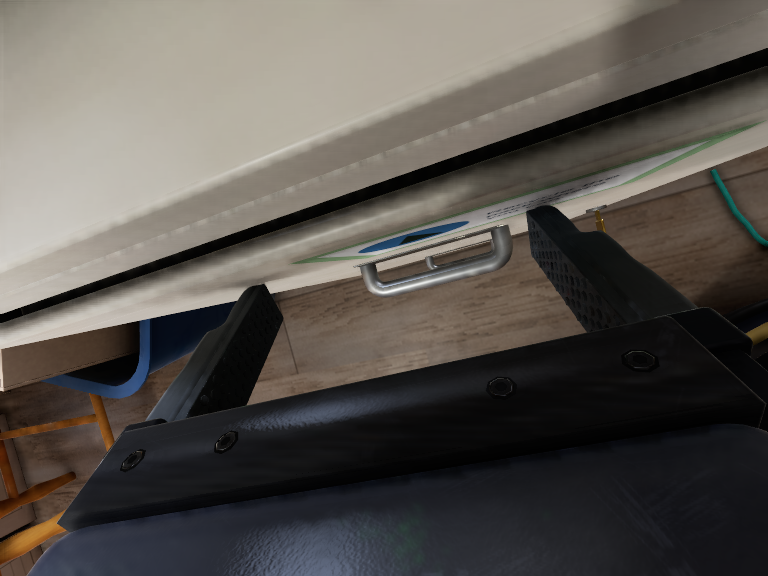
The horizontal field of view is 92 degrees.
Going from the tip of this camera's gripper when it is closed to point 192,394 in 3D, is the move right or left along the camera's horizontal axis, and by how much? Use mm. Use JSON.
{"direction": "left", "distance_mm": 60}

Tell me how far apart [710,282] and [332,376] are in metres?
0.760

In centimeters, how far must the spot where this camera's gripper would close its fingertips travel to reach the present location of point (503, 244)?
11.4

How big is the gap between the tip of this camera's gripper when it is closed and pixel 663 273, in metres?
0.713

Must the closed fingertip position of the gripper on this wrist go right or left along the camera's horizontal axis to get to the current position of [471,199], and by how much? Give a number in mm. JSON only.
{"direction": "right", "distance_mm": 17}

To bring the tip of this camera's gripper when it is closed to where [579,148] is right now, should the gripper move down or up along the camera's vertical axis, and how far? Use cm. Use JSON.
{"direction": "up", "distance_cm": 2.2}

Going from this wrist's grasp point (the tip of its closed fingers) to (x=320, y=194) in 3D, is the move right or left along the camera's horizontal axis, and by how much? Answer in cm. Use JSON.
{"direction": "left", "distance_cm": 1.8}

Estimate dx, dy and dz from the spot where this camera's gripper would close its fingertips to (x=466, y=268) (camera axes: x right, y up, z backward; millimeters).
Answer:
(51, 5, -92)

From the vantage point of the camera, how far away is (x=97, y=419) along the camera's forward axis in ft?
2.852

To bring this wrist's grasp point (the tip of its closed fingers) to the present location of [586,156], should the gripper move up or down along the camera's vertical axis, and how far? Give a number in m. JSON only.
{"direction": "up", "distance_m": 0.020}

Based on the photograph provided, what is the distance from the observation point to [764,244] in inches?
24.23

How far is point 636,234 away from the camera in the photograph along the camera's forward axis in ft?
2.198

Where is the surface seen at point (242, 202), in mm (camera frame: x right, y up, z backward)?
(-28, 17, -73)

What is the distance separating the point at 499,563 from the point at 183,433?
0.063m

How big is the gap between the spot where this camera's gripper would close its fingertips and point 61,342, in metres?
0.488

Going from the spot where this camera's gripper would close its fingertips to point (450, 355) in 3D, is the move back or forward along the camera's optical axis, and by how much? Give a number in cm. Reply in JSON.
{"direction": "forward", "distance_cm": 63.0}

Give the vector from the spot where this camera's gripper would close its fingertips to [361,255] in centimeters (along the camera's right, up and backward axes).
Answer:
(-1.4, 0.6, -0.7)

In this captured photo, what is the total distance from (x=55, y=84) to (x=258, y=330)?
0.317 ft

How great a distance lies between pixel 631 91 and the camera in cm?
6.8

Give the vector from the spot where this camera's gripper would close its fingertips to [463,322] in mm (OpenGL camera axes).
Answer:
(162, -80, -615)
